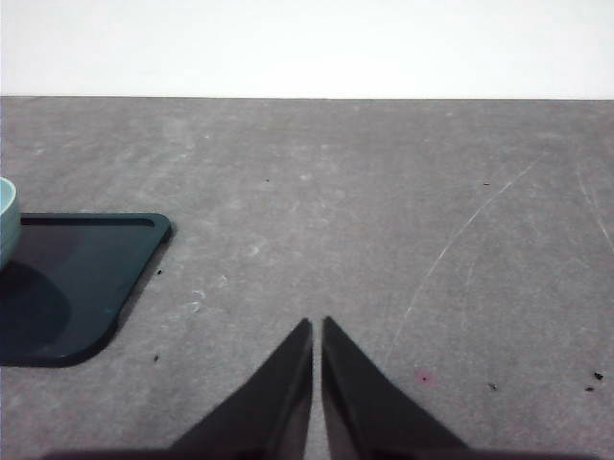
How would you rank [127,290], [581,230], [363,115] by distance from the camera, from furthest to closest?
[363,115] → [581,230] → [127,290]

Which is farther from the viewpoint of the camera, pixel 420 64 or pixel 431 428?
pixel 420 64

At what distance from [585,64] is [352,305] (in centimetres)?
56.2

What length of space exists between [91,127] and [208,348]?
429 mm

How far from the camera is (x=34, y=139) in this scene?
0.537 meters

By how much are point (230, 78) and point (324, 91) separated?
143mm

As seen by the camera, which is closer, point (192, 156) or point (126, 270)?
point (126, 270)

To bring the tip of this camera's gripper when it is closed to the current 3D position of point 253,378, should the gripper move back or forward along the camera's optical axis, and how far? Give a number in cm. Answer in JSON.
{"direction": "back", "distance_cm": 3.5}

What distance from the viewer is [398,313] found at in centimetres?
28.6

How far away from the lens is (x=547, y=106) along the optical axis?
24.51 inches

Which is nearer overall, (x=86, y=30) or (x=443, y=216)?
(x=443, y=216)

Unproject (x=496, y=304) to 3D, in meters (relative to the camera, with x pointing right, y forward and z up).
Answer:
(0.123, 0.293, -0.051)

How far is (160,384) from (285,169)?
0.901ft

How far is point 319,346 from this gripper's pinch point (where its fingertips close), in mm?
147

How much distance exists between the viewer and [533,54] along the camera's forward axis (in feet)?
2.011

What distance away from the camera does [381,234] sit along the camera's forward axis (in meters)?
0.362

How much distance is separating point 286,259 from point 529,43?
505 mm

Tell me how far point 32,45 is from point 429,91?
59.4 cm

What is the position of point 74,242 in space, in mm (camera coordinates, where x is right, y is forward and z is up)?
(-195, 354, -12)

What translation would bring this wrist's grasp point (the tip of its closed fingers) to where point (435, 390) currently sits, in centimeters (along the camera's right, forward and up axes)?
(6.5, 11.5, -5.9)

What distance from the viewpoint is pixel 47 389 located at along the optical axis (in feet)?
0.792

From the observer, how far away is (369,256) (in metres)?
0.338

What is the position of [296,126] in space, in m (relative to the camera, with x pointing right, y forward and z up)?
(-0.023, 0.571, 0.136)

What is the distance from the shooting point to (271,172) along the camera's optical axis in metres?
0.459

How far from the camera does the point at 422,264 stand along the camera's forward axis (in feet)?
1.078

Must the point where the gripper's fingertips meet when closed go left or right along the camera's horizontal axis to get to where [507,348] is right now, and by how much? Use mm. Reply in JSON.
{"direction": "right", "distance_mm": 115}

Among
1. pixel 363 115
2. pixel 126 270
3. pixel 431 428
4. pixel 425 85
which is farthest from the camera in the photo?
pixel 425 85
